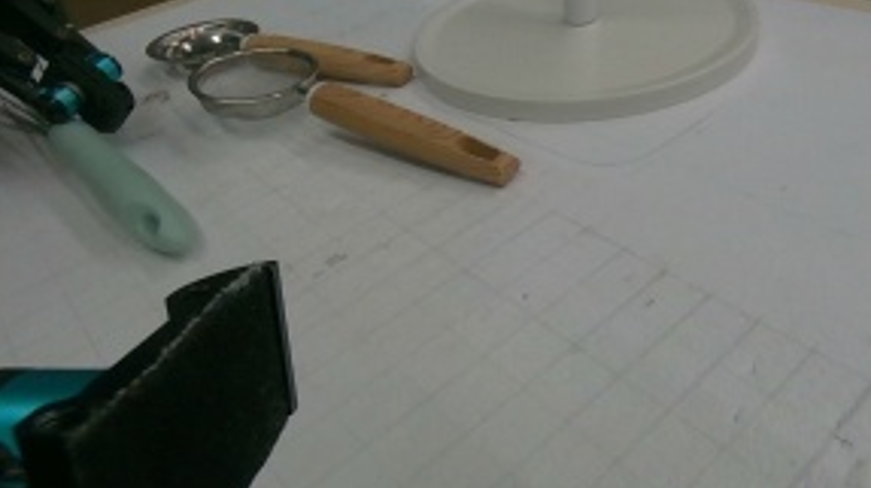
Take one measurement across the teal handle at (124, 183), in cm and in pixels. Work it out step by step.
Real size ≈ 2.3 cm
Endpoints: (104, 206), (139, 168)
Size in the image = √((139 - 104)² + (206 - 168)²) = 52 px
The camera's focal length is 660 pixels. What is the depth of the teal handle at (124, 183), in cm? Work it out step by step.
Distance from the camera = focal length · real size / size in the image = 660 · 2.3 / 52 = 29.2 cm
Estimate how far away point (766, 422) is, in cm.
18.9
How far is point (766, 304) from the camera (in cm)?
22.4
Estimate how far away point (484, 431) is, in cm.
19.7
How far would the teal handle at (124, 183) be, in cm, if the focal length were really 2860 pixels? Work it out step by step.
Distance from the camera = focal length · real size / size in the image = 2860 · 2.3 / 52 = 126.5 cm
